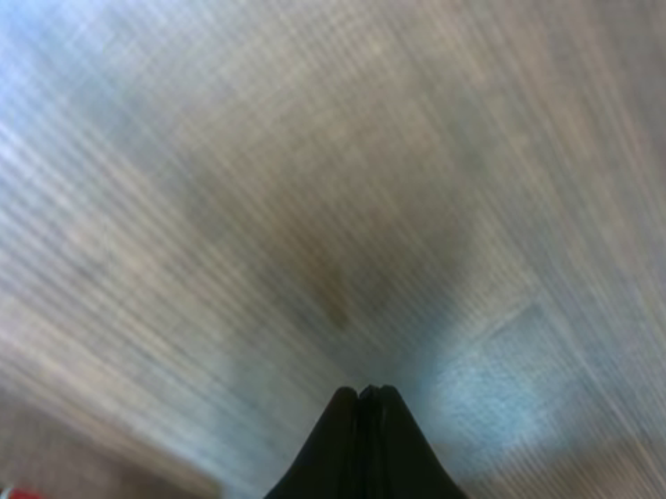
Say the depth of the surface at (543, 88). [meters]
0.099 m

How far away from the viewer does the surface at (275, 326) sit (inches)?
4.1 in

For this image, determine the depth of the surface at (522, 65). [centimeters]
9.6 cm

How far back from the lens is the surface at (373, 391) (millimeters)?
97 mm

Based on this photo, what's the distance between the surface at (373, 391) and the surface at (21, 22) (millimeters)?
91 mm

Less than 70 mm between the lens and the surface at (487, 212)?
no

